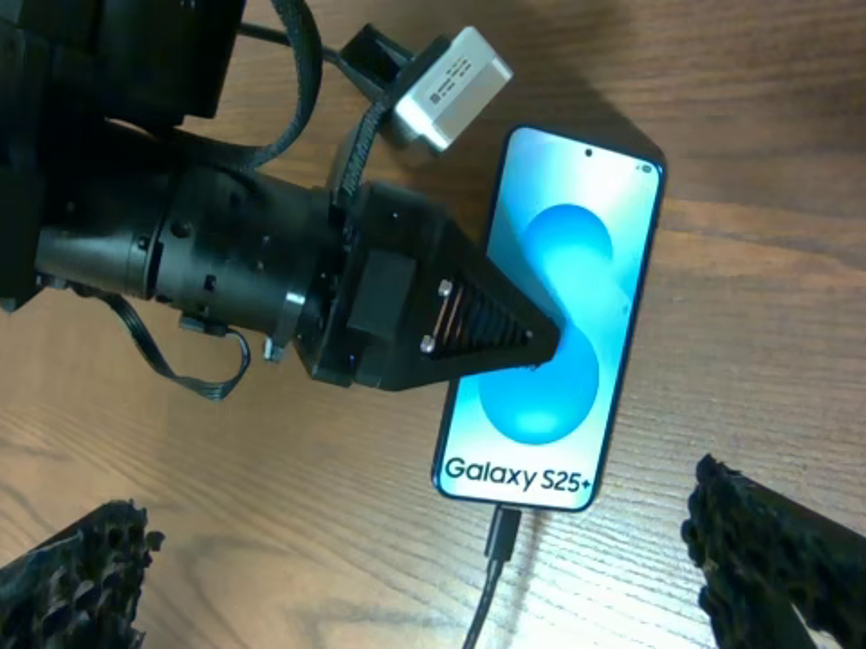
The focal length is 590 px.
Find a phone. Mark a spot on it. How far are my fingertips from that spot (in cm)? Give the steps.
Where the fingertips would meet: at (392, 536), depth: about 9.5 cm
Phone: at (520, 453), depth: about 25.1 cm
Ahead = object depth - fingertip depth = 25.1 - 9.5 = 15.6 cm
Right of the fingertips: about 5.5 cm
Down from the fingertips: about 2.2 cm
Straight-line distance = sqrt(ahead^2 + right^2 + down^2) = sqrt(15.6^2 + 5.5^2 + 2.2^2) = 16.7 cm
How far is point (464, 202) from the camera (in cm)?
30.7
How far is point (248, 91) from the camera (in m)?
0.405
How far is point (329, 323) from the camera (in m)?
0.181
